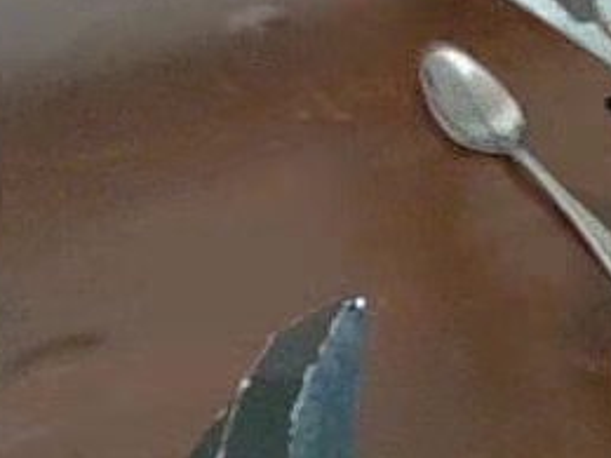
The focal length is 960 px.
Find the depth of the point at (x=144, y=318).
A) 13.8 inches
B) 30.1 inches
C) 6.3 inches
A
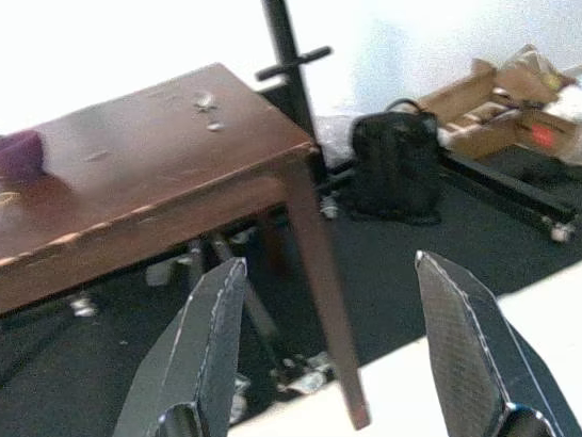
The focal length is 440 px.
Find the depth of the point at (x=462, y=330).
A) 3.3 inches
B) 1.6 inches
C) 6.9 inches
A
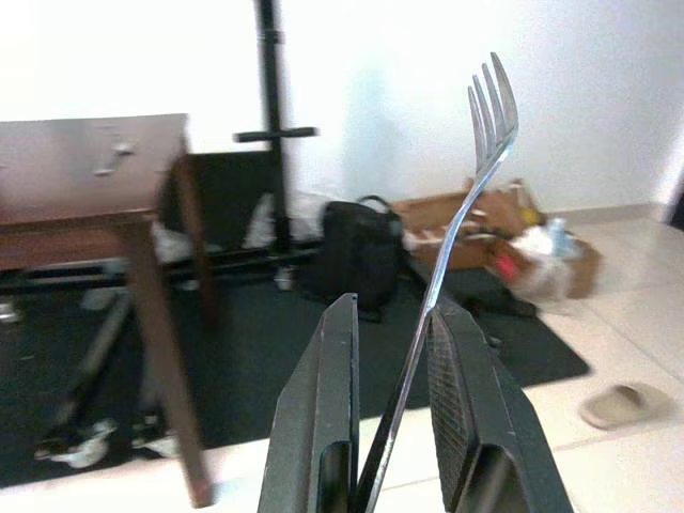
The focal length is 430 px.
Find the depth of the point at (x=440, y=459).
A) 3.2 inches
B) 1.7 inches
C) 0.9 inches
A
